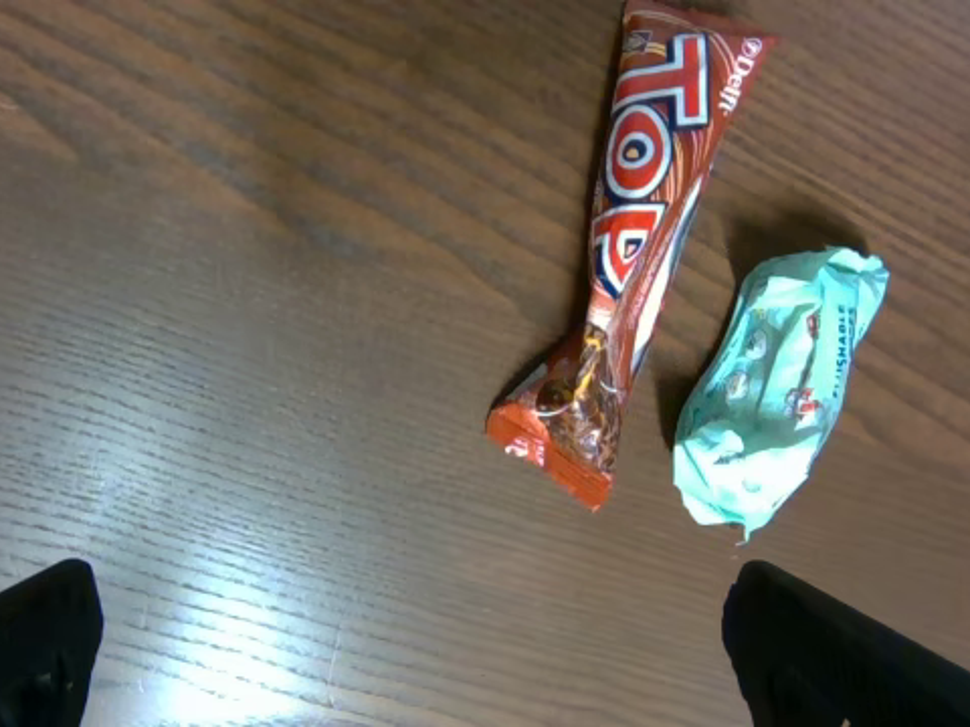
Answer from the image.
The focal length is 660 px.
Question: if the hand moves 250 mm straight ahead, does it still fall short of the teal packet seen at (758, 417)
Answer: No

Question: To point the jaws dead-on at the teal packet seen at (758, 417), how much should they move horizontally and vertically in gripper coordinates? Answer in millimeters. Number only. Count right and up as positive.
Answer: 129, -52

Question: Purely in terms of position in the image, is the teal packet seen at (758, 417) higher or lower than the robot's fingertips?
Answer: Higher

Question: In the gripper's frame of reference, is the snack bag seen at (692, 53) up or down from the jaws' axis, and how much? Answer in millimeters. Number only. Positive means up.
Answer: 70

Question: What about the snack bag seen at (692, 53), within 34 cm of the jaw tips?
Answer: Yes

